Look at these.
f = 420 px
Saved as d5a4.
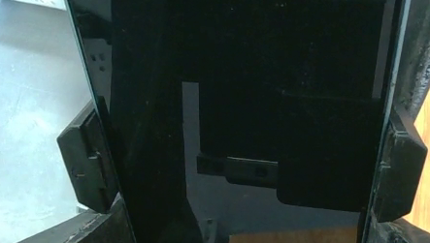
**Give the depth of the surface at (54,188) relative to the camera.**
roughly 18.1 in

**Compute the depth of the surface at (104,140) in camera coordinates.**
roughly 4.4 in

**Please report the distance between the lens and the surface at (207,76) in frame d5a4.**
roughly 3.9 in

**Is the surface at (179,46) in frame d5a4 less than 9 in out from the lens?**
yes

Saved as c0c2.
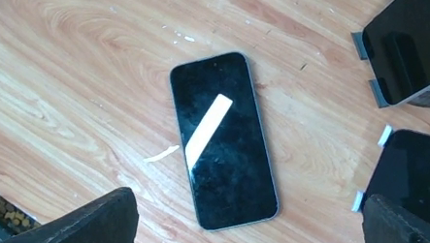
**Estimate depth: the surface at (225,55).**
roughly 14.3 in

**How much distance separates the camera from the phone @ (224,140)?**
roughly 14.0 in

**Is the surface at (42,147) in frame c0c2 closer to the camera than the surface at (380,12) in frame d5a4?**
no

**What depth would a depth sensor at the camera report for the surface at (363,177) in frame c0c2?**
roughly 13.2 in

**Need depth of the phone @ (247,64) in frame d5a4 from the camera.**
roughly 3.8 in

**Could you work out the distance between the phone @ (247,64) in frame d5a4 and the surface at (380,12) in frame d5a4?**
roughly 1.2 in

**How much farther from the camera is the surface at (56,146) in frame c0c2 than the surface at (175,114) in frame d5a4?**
11.4 in

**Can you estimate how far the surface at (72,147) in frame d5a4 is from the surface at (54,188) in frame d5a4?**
roughly 15.0 in

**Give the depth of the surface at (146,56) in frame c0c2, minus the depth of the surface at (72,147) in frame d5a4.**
11.1 in

